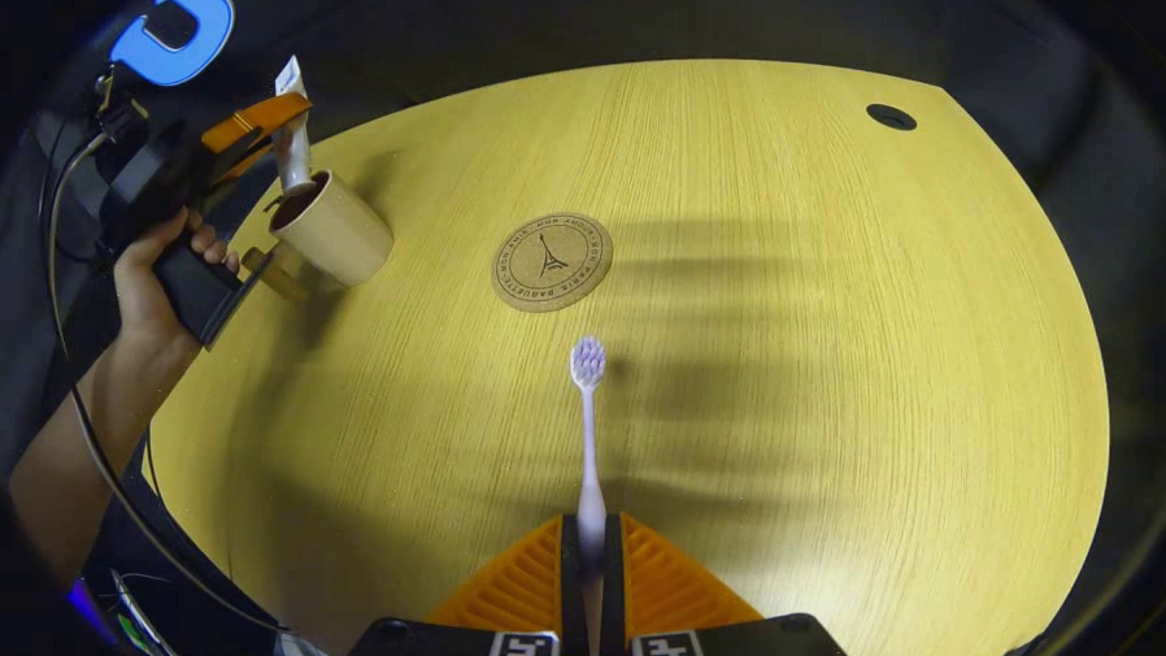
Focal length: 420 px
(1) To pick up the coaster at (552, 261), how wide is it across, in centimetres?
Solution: 9.6 cm.
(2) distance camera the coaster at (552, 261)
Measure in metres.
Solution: 0.301 m.
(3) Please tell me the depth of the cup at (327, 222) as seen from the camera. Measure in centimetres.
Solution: 29.7 cm.
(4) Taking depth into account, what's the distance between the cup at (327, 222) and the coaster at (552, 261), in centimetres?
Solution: 19.9 cm.
